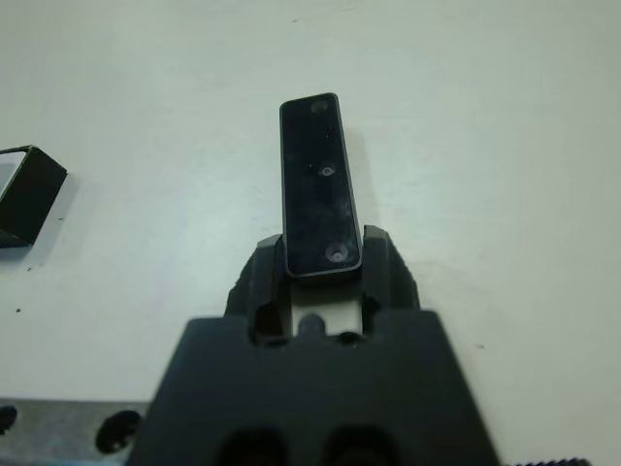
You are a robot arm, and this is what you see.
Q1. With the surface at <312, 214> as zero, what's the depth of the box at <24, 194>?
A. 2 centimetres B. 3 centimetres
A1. B

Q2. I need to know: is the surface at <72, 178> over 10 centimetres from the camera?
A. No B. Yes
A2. B

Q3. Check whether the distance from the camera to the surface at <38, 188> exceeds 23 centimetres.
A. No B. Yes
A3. A

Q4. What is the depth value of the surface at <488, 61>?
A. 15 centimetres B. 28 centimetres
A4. A

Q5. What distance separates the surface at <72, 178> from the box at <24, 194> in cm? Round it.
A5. 3 centimetres

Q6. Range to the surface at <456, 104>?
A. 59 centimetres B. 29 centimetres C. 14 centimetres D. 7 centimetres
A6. C

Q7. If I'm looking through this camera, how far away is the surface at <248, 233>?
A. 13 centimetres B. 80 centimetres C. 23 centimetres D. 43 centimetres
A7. A

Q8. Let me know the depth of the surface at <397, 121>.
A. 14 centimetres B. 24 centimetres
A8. A

